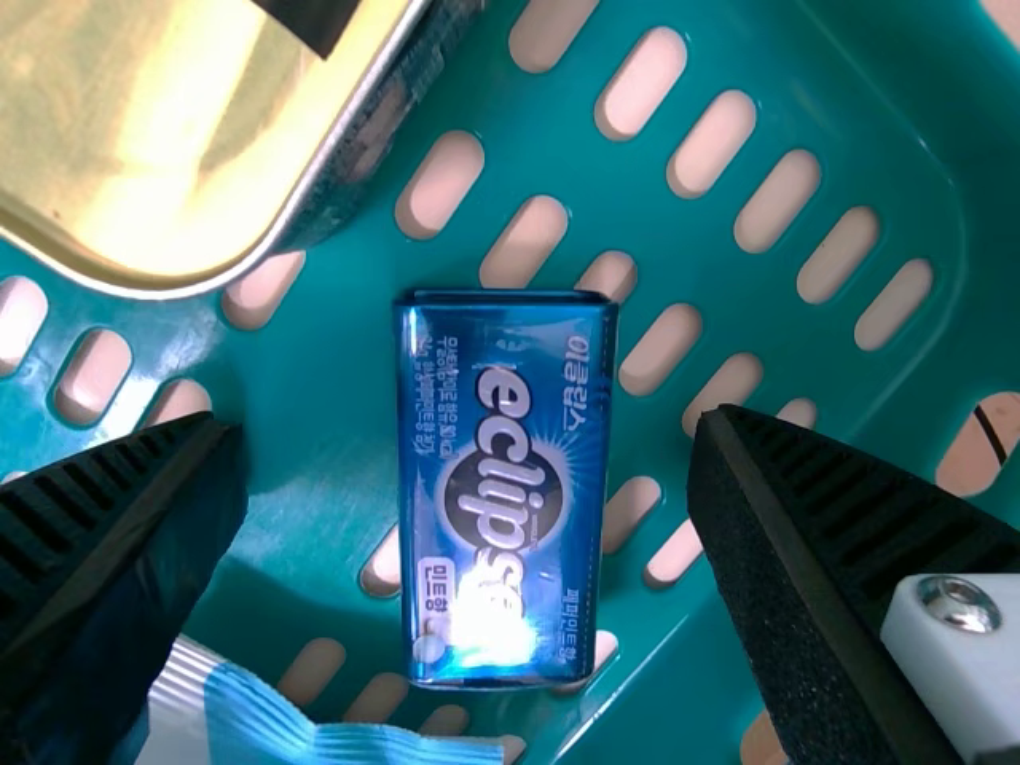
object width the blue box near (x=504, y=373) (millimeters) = 37
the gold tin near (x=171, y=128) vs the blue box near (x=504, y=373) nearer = gold tin
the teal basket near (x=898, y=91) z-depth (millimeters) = 116
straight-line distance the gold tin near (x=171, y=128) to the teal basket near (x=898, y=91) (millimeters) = 124
